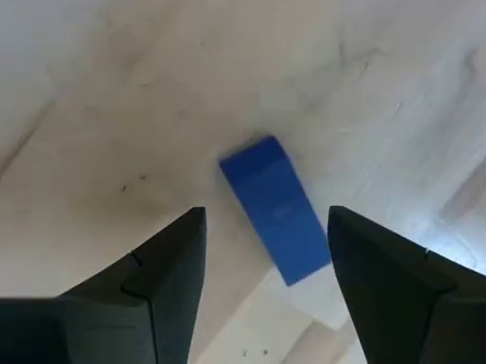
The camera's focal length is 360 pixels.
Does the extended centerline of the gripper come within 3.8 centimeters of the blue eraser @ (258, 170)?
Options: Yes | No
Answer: Yes
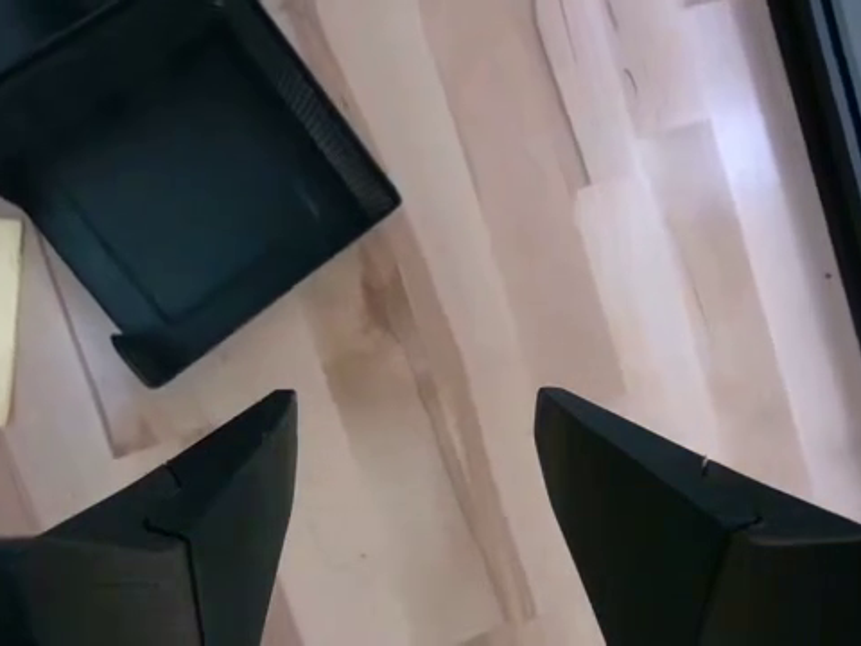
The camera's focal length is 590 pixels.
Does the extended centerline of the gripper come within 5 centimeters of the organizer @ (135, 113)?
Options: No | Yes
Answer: No
